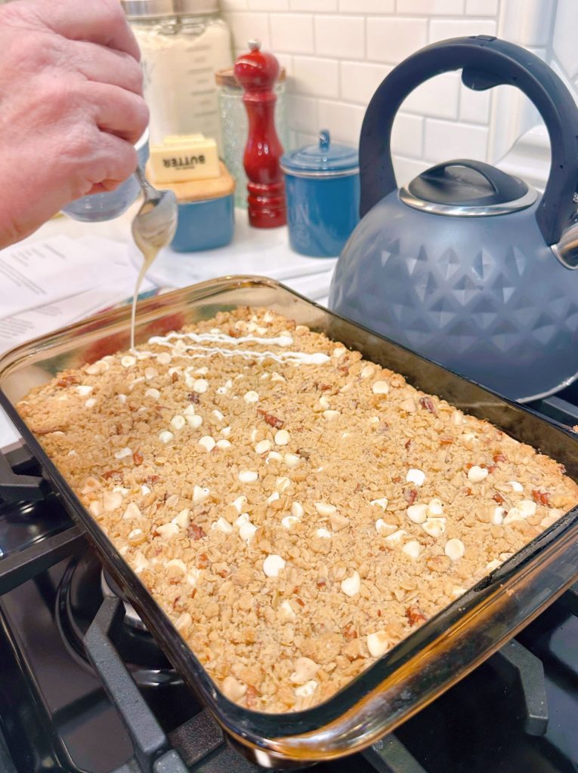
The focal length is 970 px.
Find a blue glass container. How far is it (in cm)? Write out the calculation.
Location: (321, 196)
Endpoints: (318, 257), (326, 130)
Size in the image = √((326 - 318)² + (257 - 130)²) = 127 px
True size ≈ 13.2 cm
Distance = focal length × true size / size in the image = 970 × 13.2 / 127 = 100.8 cm
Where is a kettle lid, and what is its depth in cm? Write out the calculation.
Location: (468, 189)
Endpoints: (400, 189), (537, 194)
Size in the image = √((537 - 400)² + (194 - 189)²) = 137 px
True size ≈ 10.4 cm
Distance = focal length × true size / size in the image = 970 × 10.4 / 137 = 73.6 cm
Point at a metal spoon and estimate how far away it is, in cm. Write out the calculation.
Location: (154, 219)
Endpoints: (141, 169), (149, 263)
Size in the image = √((149 - 141)² + (263 - 169)²) = 94 px
True size ≈ 8.3 cm
Distance = focal length × true size / size in the image = 970 × 8.3 / 94 = 85.6 cm
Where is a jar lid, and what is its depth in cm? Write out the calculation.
Location: (322, 159)
Endpoints: (281, 161), (358, 157)
Size in the image = √((358 - 281)² + (161 - 157)²) = 77 px
True size ≈ 7.9 cm
Distance = focal length × true size / size in the image = 970 × 7.9 / 77 = 99.5 cm
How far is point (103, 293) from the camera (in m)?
0.989
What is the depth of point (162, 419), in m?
0.744
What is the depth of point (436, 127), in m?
0.981
